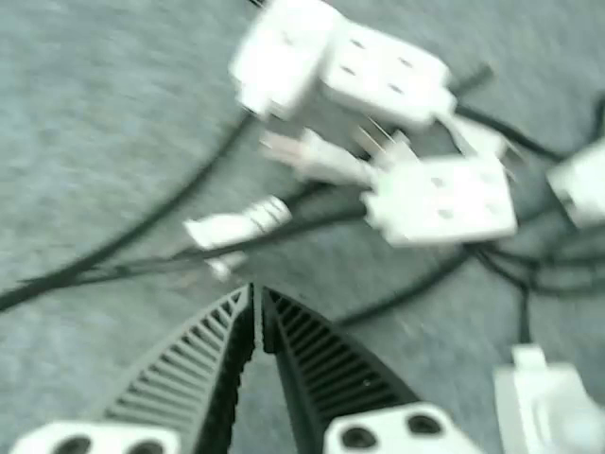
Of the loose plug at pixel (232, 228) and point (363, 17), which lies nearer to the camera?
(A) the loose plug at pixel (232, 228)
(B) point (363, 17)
A
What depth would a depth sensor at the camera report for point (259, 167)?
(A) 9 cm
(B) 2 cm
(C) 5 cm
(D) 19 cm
D
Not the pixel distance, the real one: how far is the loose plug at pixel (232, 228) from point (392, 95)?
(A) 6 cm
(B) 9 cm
B
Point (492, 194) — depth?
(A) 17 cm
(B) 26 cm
A
